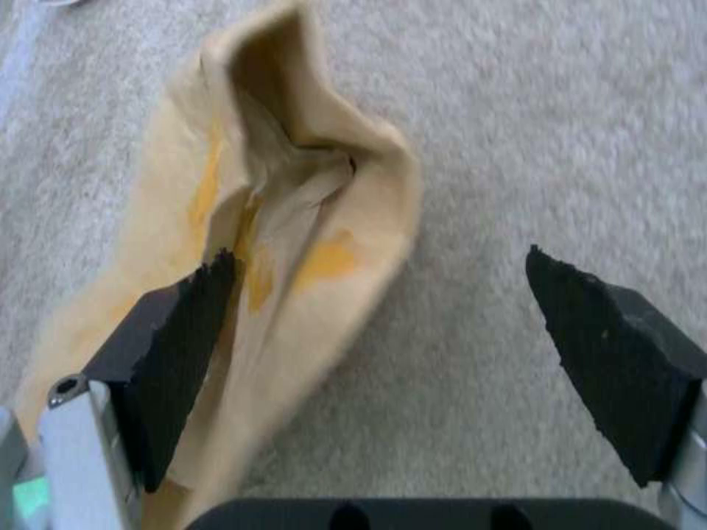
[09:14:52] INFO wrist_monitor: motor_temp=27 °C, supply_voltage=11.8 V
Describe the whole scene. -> A gripper with two black fingers is open above a light grey carpet. A crumpled piece of brown paper, possibly a bag, with yellow-orange stains lies on the left, partly behind the left finger. The right side of the carpet is mostly clear, and a small part of a white object shows at the top left edge.
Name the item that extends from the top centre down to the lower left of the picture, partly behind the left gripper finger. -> A crumpled, stained brown paper item
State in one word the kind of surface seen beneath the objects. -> Carpet
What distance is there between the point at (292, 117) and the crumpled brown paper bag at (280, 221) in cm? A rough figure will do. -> 4 centimetres
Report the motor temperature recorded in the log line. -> The motor temperature recorded is 27 °C.
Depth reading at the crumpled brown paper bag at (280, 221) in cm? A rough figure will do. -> 17 centimetres
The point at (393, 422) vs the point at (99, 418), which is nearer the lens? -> The point at (99, 418)
